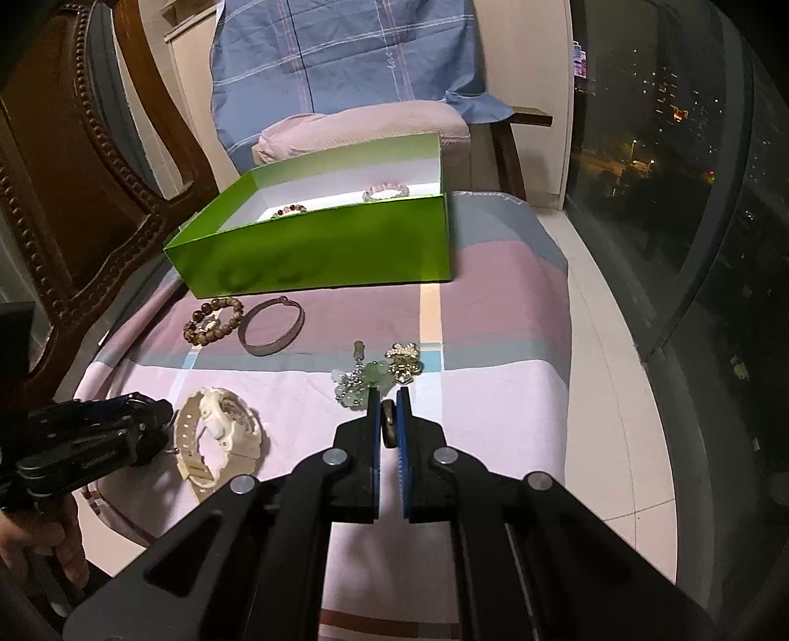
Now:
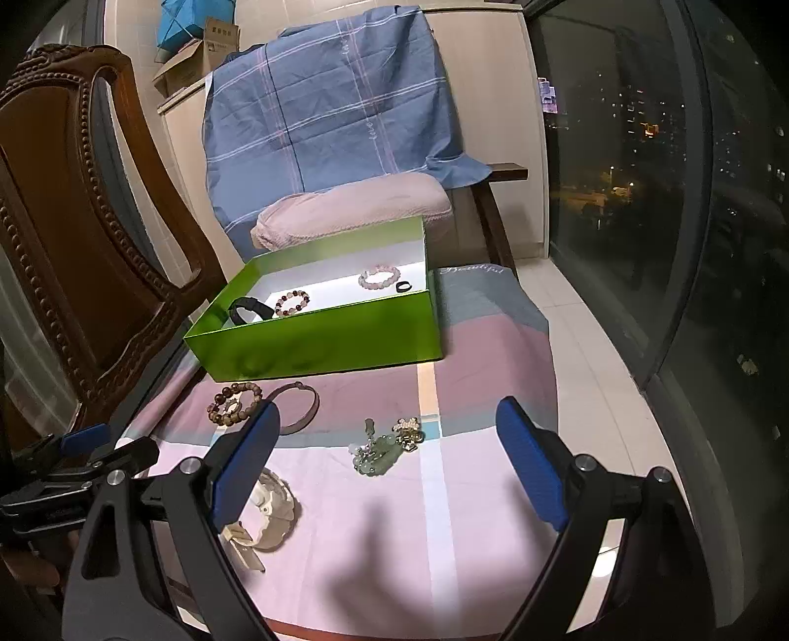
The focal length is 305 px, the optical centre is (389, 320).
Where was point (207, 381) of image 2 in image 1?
[188, 299]
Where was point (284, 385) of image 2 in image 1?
[268, 300]
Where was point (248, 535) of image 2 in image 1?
[210, 474]
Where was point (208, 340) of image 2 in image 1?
[190, 251]
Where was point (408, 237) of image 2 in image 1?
[421, 155]
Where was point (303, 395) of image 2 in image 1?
[286, 311]
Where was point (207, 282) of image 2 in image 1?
[199, 196]
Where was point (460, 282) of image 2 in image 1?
[475, 205]
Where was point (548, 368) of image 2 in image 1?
[566, 310]
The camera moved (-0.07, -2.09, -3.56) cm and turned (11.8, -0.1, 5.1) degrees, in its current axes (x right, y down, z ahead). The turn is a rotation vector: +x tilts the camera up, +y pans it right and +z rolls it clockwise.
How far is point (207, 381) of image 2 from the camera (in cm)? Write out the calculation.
Match in image 1: (188, 299)
Lens distortion: too large to triangulate
Depth by eye ~ 32.4 cm
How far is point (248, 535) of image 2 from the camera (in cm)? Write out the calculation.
Match in image 1: (210, 474)
Lens distortion: too large to triangulate
Depth by eye ~ 15.9 cm
